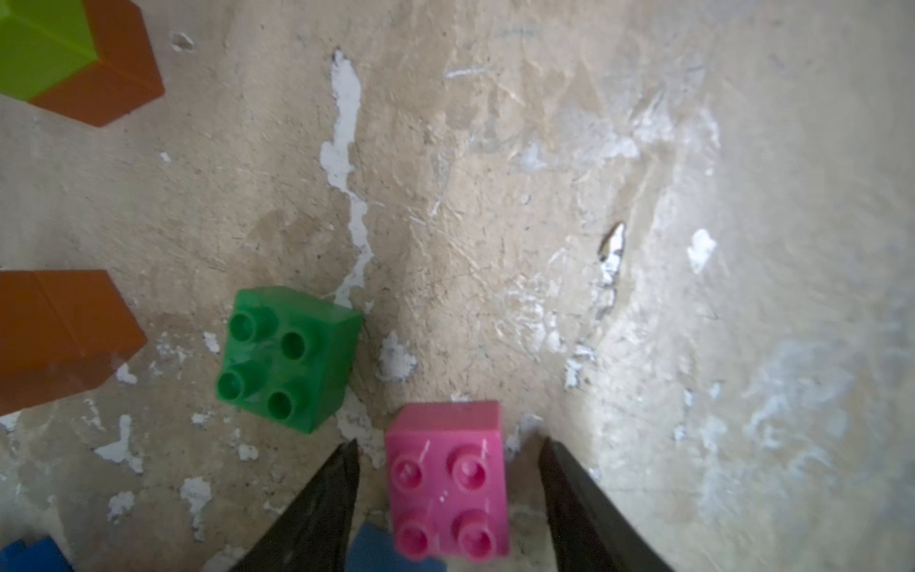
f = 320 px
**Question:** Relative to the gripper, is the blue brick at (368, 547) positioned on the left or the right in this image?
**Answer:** left

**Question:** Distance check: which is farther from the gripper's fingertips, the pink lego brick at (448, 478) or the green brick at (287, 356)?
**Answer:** the green brick

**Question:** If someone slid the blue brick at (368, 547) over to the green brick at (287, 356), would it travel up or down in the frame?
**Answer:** up

